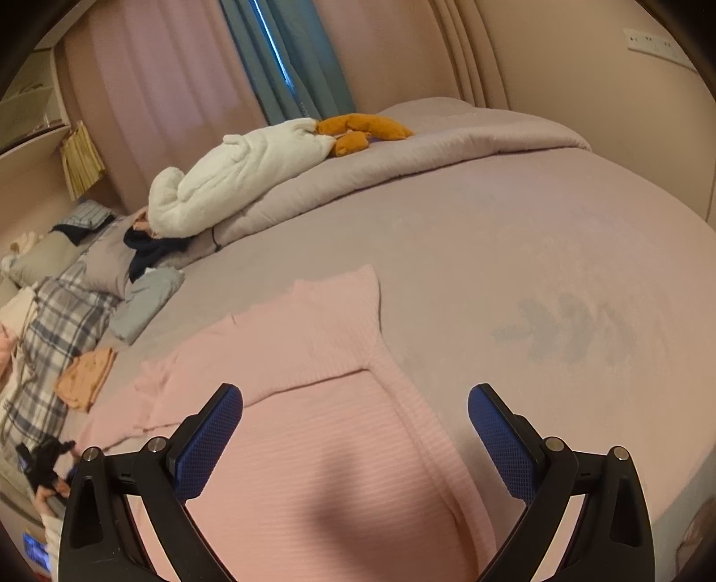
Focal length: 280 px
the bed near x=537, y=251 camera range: 296mm.
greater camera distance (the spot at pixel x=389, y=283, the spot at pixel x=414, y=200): The spot at pixel x=414, y=200.
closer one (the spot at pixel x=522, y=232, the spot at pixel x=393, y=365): The spot at pixel x=393, y=365.
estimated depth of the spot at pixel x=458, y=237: 366mm.
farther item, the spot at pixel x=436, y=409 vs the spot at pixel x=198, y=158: The spot at pixel x=198, y=158.
